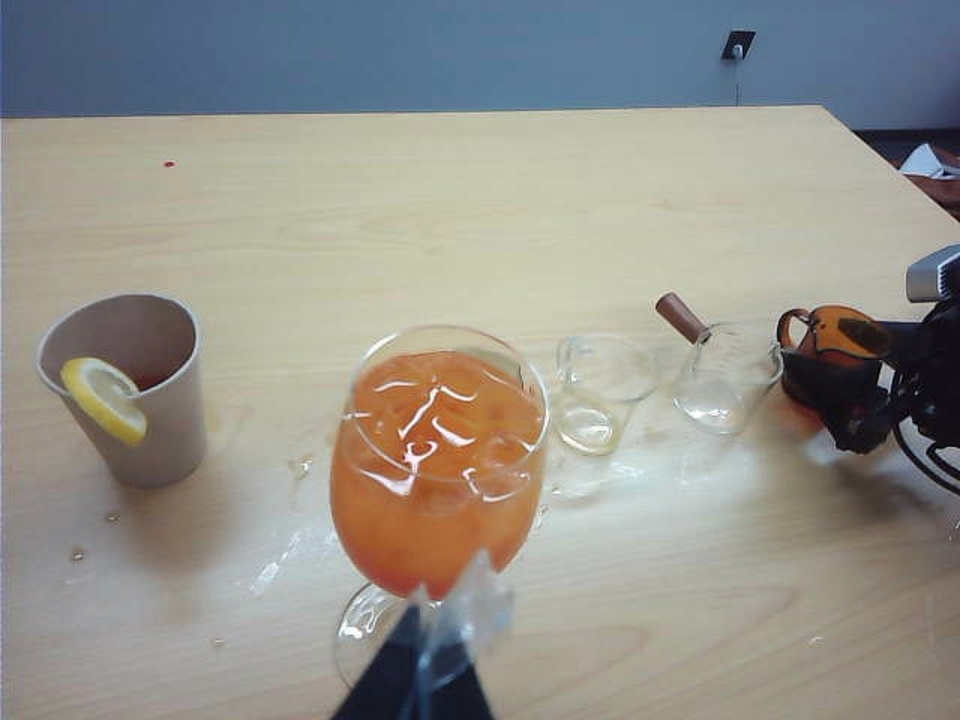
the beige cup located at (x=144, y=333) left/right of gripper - left
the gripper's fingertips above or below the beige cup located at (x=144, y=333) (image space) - below
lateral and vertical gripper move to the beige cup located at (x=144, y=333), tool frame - left 18.8 centimetres, down 9.3 centimetres
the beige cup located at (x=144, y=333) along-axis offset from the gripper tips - 27.7 centimetres
